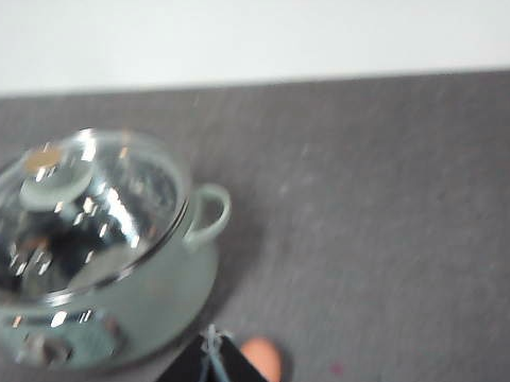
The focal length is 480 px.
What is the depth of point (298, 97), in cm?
75.4
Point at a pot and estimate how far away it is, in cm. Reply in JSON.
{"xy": [85, 250], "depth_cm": 55.7}
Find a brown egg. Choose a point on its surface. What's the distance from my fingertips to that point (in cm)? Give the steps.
Where the fingertips would meet: at (215, 344), depth ≈ 13.4 cm
Brown egg: at (260, 351), depth ≈ 43.2 cm
Forward = object depth - fingertip depth = 43.2 - 13.4 = 29.8 cm
Right of the fingertips ≈ 4.1 cm
Down from the fingertips ≈ 6.4 cm
Straight-line distance = √(forward² + right² + down²) = √(29.8² + 4.1² + 6.4²) = 30.8 cm
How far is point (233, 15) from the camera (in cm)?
73.8
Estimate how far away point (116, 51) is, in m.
0.840
